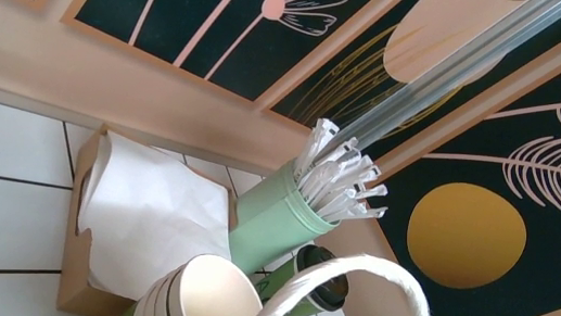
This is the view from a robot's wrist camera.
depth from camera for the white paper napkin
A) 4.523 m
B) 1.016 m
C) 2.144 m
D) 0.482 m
D) 0.482 m
